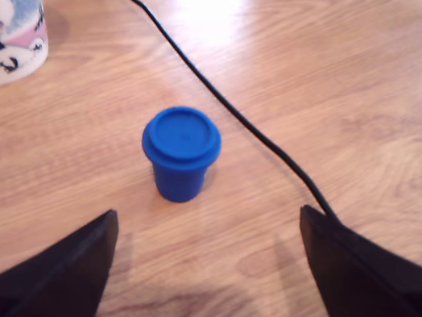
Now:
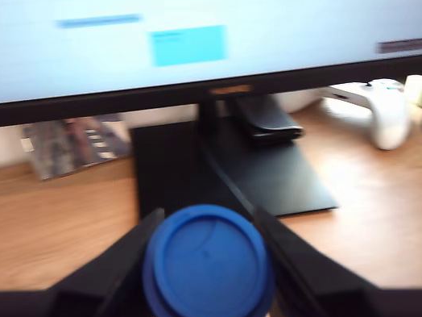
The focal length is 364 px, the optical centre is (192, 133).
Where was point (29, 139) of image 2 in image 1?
out of view
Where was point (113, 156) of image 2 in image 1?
out of view
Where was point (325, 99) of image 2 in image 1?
out of view
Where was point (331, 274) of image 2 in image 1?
on the gripper
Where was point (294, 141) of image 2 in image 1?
out of view
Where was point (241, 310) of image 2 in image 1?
moved
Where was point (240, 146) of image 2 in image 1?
out of view
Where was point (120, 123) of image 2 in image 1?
out of view
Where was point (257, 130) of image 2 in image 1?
out of view
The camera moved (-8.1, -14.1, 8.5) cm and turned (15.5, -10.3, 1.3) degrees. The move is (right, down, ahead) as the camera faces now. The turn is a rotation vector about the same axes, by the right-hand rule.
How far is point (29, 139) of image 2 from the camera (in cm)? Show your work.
Match in image 1: out of view, so can't triangulate
Depth ≈ 37.5 cm
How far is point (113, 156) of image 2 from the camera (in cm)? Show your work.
Match in image 1: out of view, so can't triangulate
Depth ≈ 41.4 cm
